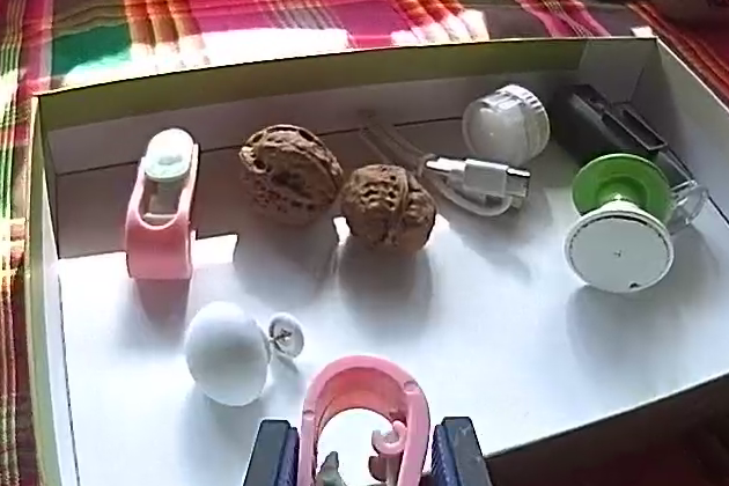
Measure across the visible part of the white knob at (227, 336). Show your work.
Real size ~ 2.2 cm
Endpoints: (200, 311), (268, 374)
Size in pixels = sqrt((268 - 200)**2 + (374 - 311)**2) = 93 px
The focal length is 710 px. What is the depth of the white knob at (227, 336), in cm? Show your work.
Distance from the camera = focal length * real size / size in pixels = 710 * 2.2 / 93 = 16.8 cm
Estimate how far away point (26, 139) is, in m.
0.243
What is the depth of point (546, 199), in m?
0.246
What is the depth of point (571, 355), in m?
0.204
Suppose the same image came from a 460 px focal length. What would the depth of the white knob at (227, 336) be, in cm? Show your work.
Distance from the camera = focal length * real size / size in pixels = 460 * 2.2 / 93 = 10.9 cm
